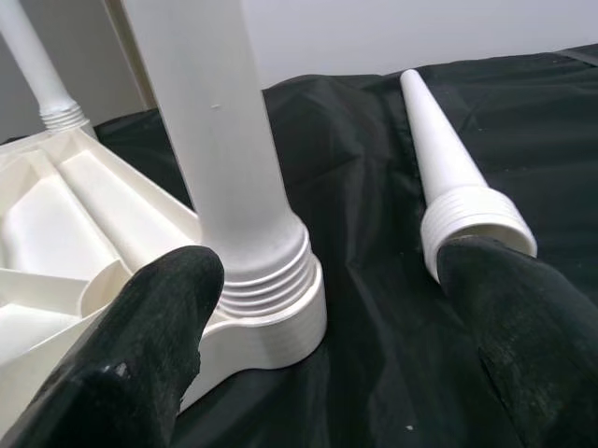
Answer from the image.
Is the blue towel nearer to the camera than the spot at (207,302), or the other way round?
not in the image

Tell which is farther away: the spot at (444,24) or the loose leg.
the spot at (444,24)

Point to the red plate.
no red plate visible

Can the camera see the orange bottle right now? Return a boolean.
false

